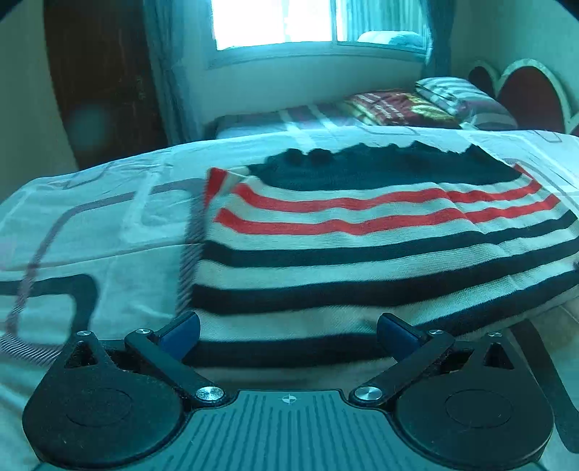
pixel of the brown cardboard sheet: Not visible
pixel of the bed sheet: [90, 236]
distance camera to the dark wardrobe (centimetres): 122
